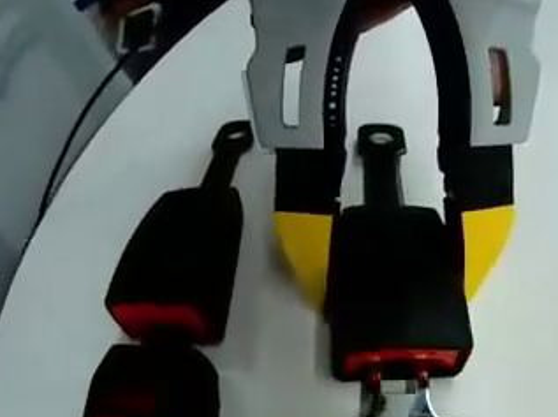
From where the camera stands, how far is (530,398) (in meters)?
0.112

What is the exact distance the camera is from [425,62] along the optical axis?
308 mm

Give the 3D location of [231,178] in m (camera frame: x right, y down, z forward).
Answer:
(-0.029, -0.018, 0.224)

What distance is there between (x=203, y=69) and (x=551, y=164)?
1.037 ft

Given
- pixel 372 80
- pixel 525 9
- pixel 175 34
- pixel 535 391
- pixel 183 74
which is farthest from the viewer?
pixel 175 34

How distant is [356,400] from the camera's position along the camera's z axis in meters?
0.130

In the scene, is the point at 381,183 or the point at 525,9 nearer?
the point at 525,9

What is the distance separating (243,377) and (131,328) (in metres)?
0.055

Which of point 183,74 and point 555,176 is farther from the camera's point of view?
point 183,74

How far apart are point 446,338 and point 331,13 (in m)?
0.114

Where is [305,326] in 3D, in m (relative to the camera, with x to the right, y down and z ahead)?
(0.010, 0.051, 0.156)

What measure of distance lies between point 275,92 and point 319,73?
0.015 metres

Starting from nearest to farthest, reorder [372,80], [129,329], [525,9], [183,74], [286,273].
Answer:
[525,9] → [129,329] → [286,273] → [372,80] → [183,74]

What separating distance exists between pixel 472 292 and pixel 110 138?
0.298m

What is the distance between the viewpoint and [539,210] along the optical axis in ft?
0.581

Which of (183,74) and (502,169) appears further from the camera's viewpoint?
(183,74)

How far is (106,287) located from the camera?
0.193 m

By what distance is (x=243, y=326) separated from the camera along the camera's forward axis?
162 millimetres

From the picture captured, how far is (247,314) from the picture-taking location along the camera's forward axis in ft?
0.543

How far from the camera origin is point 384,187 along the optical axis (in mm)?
188

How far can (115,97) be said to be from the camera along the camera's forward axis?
0.349 metres

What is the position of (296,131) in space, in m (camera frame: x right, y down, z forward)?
(0.005, -0.026, 0.126)

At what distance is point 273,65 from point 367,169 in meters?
0.103
